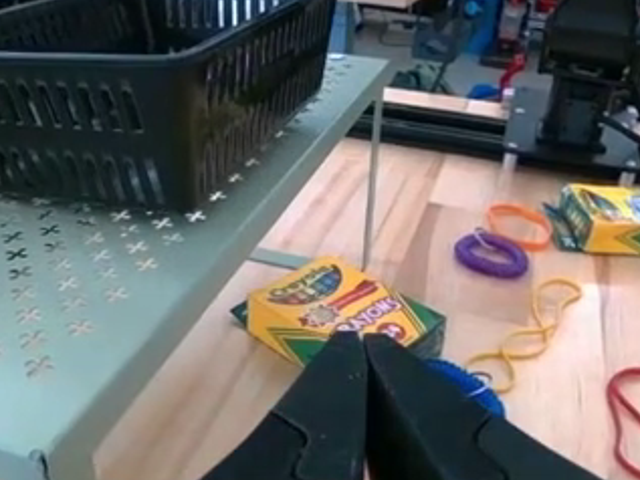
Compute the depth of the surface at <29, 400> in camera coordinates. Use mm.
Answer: approx. 140 millimetres
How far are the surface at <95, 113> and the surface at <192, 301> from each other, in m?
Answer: approx. 0.067 metres
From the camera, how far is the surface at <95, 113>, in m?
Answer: approx. 0.199 metres
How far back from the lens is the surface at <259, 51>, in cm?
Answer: approx. 22.1 centimetres
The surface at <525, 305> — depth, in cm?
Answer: approx. 44.4 centimetres
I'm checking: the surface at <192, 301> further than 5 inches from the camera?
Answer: yep
